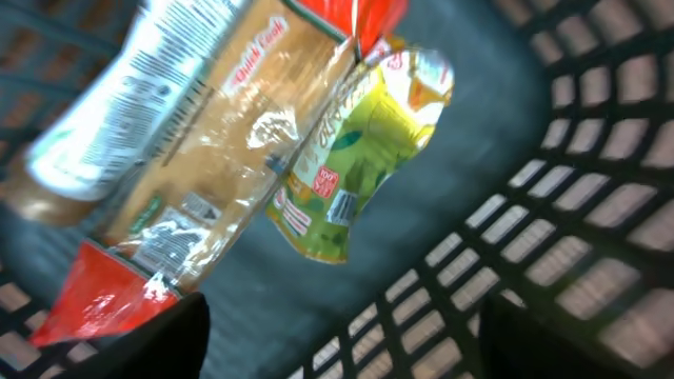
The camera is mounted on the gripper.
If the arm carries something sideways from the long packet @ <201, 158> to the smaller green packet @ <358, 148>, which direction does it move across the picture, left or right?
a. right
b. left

a

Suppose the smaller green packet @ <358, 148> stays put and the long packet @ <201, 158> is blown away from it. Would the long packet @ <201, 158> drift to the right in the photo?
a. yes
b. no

b

